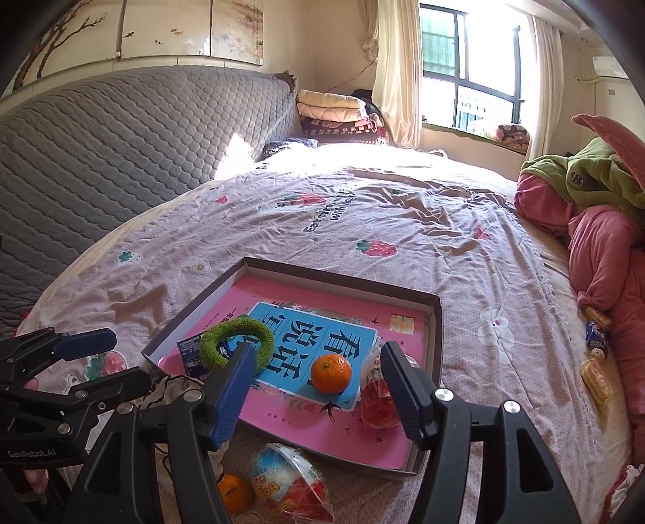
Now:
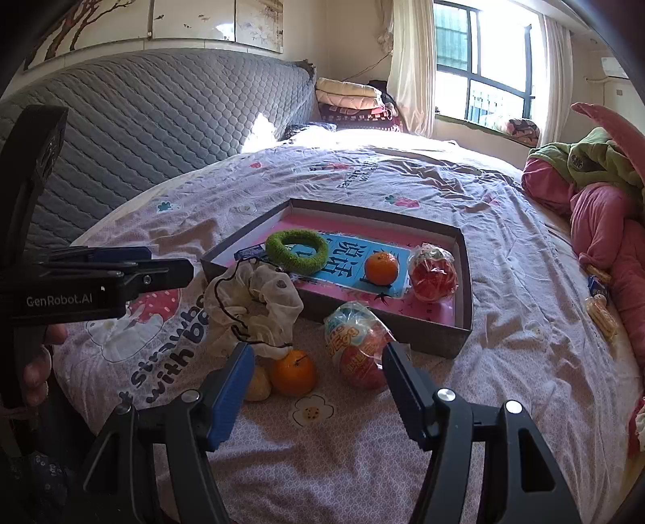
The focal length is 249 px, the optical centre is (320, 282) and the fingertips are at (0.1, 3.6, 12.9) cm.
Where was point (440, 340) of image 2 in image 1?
[385, 475]
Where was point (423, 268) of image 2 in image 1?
[375, 390]
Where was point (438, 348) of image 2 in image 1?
[385, 477]
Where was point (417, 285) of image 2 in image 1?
[366, 408]
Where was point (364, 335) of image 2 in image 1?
[284, 492]
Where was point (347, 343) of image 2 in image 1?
[267, 495]
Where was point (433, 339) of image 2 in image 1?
[378, 473]
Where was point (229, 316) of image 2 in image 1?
[158, 448]
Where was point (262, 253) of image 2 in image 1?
[199, 353]
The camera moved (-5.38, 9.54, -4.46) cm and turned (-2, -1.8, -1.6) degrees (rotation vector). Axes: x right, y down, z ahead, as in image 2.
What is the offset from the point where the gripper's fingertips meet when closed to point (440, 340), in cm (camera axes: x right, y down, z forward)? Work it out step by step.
Match in image 1: (385, 475)
Lens distortion: too large to triangulate
Depth by eye ≈ 19.2 cm
Right of the camera ≈ 10.4 cm
Down from the camera ≈ 5.0 cm
Offset = (right, down, depth) − fingertips = (10.4, 5.0, 19.2) − (0.1, 3.6, 12.9) = (10.3, 1.4, 6.3) cm
Between the fingers? no
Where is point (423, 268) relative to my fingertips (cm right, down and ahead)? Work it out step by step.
Match in image 1: (375, 390)
Lens distortion: too large to triangulate
Depth by eye ≈ 22.8 cm
Right of the camera ≈ 10.2 cm
Down from the camera ≈ -1.4 cm
Offset = (right, down, depth) − fingertips = (10.2, -1.4, 22.8) − (0.1, 3.6, 12.9) = (10.1, -5.0, 9.9) cm
Between the fingers? no
